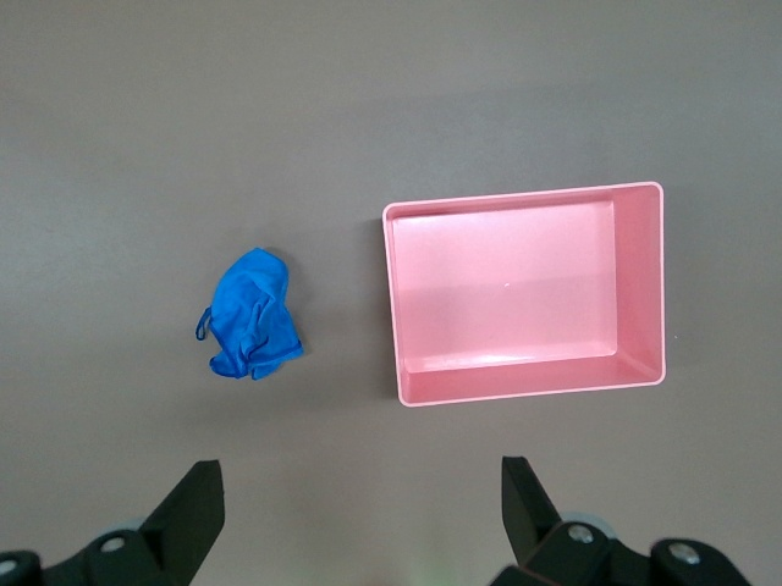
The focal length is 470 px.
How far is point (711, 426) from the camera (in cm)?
66.9
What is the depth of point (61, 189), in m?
0.628
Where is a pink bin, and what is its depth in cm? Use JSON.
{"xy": [528, 293], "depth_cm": 64.1}
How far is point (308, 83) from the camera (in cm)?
61.1
